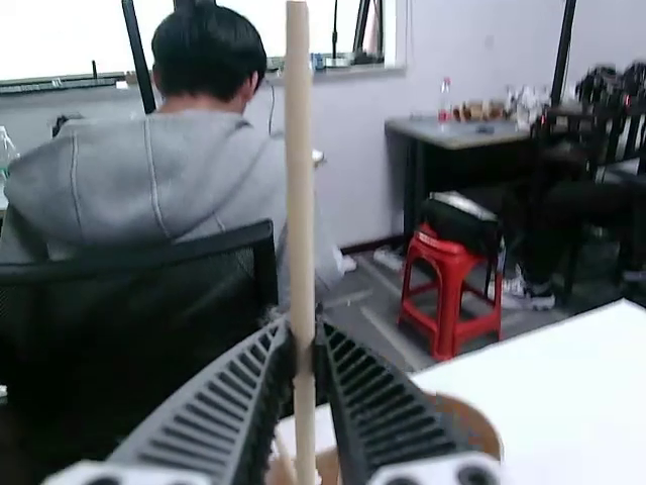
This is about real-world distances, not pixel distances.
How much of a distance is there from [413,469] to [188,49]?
0.776 meters

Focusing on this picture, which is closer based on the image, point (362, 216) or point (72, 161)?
point (72, 161)

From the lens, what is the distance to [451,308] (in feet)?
5.960

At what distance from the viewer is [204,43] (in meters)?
0.731

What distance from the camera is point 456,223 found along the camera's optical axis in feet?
6.013

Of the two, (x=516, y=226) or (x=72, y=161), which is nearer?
(x=72, y=161)

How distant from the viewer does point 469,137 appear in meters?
2.388

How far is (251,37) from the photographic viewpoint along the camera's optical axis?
0.775 m

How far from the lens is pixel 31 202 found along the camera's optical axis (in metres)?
0.647

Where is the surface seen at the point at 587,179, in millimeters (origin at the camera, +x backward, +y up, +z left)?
(-2104, 298, -1215)

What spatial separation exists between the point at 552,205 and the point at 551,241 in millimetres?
186

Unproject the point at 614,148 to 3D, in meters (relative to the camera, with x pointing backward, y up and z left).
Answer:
(-2.100, 0.441, -1.335)

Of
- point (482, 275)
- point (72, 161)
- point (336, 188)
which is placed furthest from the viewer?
point (336, 188)

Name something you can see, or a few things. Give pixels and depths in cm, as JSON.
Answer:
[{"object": "wooden chopstick", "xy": [298, 153], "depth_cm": 11.2}]

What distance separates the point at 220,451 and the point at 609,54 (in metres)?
3.533

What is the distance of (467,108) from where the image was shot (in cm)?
279.2

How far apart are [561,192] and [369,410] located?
2247mm

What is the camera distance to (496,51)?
9.606ft
